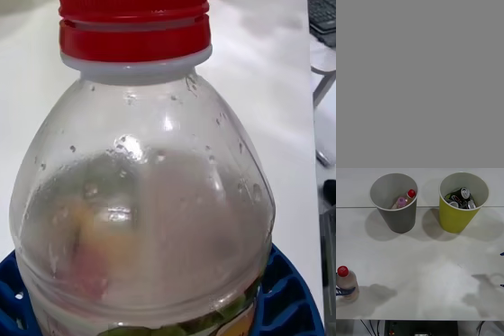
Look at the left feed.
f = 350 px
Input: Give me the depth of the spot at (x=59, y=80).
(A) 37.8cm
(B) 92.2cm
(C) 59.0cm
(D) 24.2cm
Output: (A) 37.8cm
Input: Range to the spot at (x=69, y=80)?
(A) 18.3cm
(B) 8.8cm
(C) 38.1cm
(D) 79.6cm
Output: (C) 38.1cm
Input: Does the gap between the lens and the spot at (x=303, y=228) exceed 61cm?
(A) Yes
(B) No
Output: (B) No
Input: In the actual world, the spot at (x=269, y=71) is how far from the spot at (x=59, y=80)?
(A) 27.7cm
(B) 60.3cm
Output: (A) 27.7cm
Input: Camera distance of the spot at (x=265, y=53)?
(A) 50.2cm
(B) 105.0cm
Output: (A) 50.2cm
